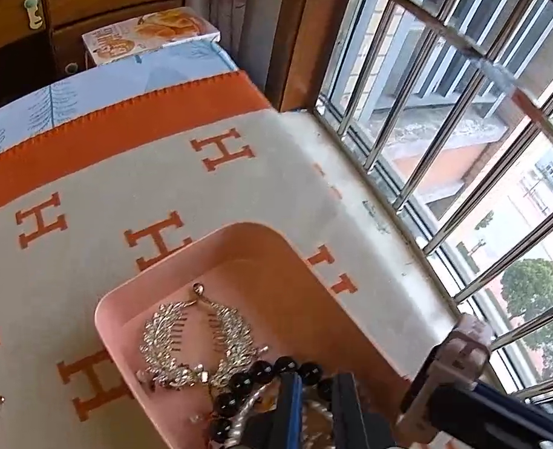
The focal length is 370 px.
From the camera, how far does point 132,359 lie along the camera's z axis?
21.5 cm

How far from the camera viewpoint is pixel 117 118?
1.141 ft

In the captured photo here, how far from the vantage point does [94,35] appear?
2.079 ft

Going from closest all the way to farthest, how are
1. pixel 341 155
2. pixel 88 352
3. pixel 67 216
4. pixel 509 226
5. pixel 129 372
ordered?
1. pixel 129 372
2. pixel 88 352
3. pixel 67 216
4. pixel 509 226
5. pixel 341 155

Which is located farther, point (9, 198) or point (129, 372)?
point (9, 198)

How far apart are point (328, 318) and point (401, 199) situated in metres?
0.58

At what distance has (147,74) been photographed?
1.302 feet

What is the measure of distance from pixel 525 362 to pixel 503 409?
0.62 metres

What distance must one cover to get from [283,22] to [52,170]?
0.65 meters

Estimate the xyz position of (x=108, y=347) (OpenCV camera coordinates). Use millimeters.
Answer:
(-94, 64, 182)

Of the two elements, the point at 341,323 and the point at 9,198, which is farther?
the point at 9,198

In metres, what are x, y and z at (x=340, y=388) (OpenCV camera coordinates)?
(0.019, 0.048, 0.101)

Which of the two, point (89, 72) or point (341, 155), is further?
point (341, 155)

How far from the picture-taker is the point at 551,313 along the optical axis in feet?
1.51

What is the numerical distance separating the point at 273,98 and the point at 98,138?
0.66 metres

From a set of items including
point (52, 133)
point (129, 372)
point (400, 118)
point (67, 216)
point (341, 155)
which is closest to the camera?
point (129, 372)

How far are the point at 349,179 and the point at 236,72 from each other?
1.563 ft

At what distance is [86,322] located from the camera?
233mm

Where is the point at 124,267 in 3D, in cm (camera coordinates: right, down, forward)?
(-11.3, 2.8, 26.0)

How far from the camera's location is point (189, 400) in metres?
0.21

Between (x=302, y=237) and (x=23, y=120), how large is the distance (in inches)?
13.47

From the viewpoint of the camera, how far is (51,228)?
10.64 inches

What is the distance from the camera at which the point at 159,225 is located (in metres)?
0.28
